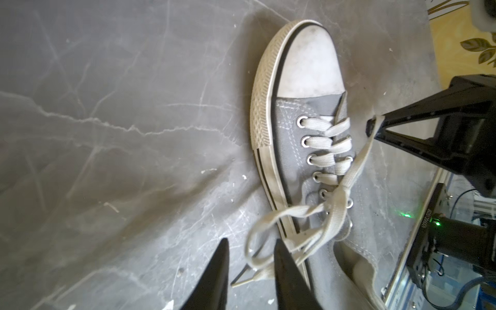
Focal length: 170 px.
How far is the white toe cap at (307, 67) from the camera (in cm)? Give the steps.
True size ≈ 4.7 cm
Edges: (303, 29), (311, 97)
Apparent size = √((311 − 303)² + (97 − 29)²) = 68 px
Distance = focal length × true size ÷ apparent size = 170 × 4.7 ÷ 68 = 11.8 cm
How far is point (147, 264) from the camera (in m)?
0.112
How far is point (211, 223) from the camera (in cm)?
13.2
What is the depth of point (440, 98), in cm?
14.9
